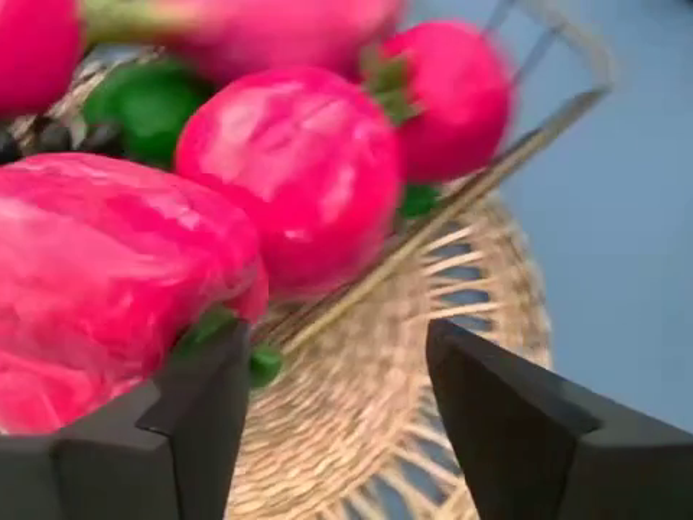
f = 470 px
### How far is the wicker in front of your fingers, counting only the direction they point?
12.7 centimeters

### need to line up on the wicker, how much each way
right by 5.1 centimeters and down by 8.4 centimeters

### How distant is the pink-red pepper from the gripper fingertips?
6.2 centimeters

